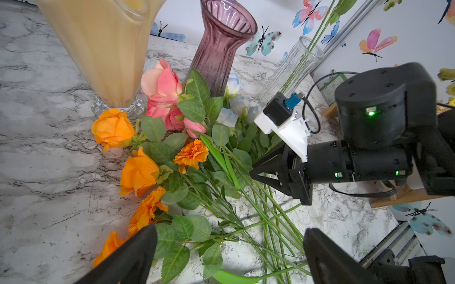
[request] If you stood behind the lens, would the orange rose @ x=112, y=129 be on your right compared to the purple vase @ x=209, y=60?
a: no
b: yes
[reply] a
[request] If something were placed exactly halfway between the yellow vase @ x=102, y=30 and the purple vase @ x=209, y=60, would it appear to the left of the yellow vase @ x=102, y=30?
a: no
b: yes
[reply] a
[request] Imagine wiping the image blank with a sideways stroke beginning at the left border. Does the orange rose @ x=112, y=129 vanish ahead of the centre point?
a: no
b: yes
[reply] b
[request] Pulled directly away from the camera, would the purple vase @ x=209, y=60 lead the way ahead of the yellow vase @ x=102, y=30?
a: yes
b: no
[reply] a
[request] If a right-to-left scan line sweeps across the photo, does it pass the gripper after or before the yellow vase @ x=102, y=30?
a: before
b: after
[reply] a
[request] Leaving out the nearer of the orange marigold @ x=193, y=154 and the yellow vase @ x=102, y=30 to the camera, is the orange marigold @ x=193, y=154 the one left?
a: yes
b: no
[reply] a
